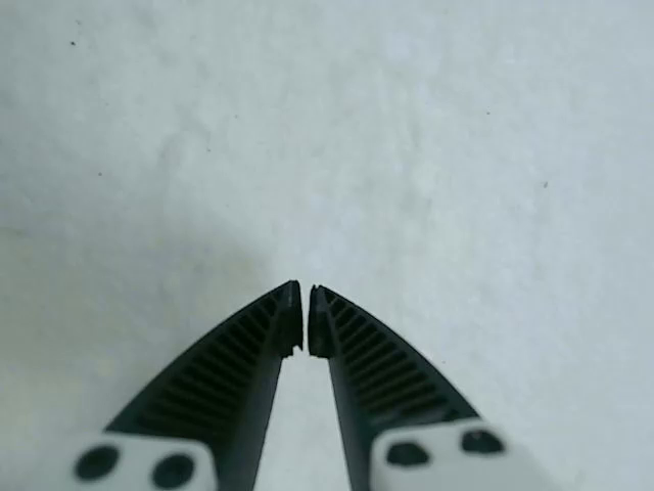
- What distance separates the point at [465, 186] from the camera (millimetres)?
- Roughly 157 mm.
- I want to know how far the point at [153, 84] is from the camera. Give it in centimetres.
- I'd estimate 14.2 cm.
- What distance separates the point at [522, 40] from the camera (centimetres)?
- About 16.0 cm from the camera.
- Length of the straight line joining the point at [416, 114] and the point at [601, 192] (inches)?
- Roughly 2.8 in in a straight line.
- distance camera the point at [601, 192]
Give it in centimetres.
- Its depth is about 16.4 cm.
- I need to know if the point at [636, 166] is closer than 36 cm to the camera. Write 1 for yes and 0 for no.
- 1
